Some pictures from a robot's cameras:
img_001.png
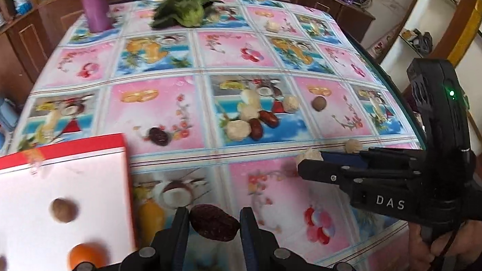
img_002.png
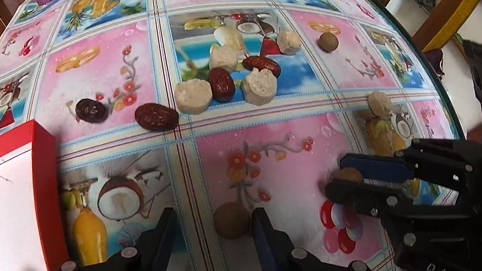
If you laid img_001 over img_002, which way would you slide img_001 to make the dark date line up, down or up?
Up.
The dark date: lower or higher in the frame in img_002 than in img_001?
Higher.
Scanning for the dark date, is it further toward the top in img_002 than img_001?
Yes.
